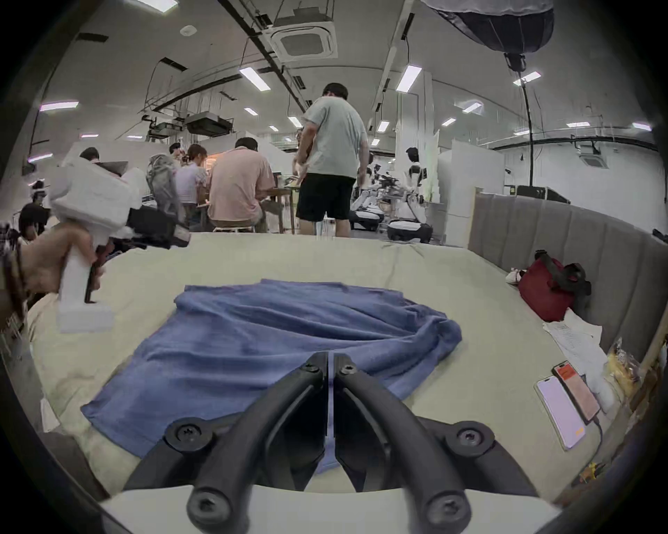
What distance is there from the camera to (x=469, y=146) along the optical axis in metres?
2.21

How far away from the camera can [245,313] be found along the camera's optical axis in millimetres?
341

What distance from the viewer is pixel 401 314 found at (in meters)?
0.35

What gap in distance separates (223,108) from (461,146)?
24.241 ft

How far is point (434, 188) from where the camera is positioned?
3088 millimetres

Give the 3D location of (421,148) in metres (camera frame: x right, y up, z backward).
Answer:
(2.485, 3.380, -4.637)

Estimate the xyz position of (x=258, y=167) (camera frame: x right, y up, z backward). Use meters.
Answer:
(-0.591, 0.780, -1.350)

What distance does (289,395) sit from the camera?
0.07 m

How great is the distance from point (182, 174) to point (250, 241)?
1352mm

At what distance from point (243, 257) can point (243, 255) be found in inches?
1.17

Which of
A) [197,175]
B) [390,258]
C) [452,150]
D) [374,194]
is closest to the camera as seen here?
[390,258]

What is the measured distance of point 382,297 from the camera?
432 mm

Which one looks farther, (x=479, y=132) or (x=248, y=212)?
(x=479, y=132)

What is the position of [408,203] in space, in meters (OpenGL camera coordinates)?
(1.151, 0.981, -2.828)

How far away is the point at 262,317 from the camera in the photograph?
0.33 meters

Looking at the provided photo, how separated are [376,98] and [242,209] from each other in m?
6.48

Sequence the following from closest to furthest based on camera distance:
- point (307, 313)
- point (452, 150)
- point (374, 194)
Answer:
1. point (307, 313)
2. point (452, 150)
3. point (374, 194)

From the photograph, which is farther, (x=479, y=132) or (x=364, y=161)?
(x=479, y=132)

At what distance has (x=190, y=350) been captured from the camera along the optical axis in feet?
0.78

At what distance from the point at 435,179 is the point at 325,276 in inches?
138.79

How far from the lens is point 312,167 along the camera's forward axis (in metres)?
1.33

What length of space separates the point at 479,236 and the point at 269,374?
1131 millimetres

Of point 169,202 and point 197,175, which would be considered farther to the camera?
point 197,175
